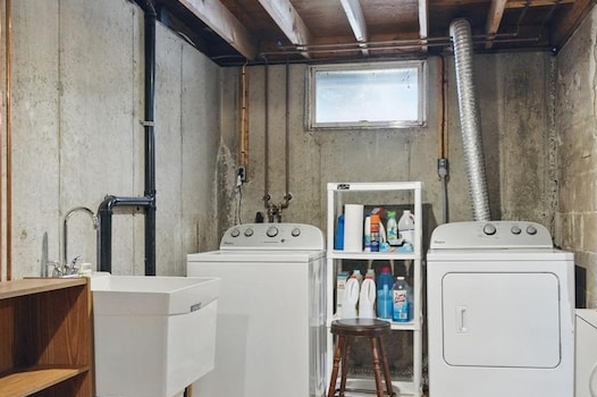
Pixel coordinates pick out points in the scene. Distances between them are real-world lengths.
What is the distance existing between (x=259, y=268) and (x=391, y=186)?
947mm

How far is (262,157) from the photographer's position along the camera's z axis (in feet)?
13.9

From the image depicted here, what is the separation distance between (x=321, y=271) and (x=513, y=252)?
1132 millimetres

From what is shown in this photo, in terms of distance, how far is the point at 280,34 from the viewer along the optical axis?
409 centimetres

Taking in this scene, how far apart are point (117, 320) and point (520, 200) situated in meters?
2.77

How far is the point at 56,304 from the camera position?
215 centimetres

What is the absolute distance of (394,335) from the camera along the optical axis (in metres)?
3.96

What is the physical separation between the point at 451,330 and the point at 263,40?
94.3 inches

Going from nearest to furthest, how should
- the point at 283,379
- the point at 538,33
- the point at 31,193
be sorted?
1. the point at 31,193
2. the point at 283,379
3. the point at 538,33

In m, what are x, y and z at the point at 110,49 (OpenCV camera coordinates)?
(-0.90, -0.72, 2.86)

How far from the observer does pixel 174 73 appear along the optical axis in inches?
138

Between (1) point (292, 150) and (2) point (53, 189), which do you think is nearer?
(2) point (53, 189)

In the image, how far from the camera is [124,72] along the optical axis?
2967 mm

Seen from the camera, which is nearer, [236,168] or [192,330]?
[192,330]

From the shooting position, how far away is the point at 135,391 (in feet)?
7.10

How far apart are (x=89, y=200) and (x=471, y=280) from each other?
1.99 metres

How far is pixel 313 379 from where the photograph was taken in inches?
130

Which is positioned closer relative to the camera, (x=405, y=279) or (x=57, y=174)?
(x=57, y=174)

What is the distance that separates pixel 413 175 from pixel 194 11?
179 cm

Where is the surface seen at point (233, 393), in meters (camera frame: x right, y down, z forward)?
(-0.36, 1.09, 3.25)

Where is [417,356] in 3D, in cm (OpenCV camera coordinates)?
(70, 94, 340)

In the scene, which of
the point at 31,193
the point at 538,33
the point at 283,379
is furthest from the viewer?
the point at 538,33

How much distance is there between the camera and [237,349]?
3246mm
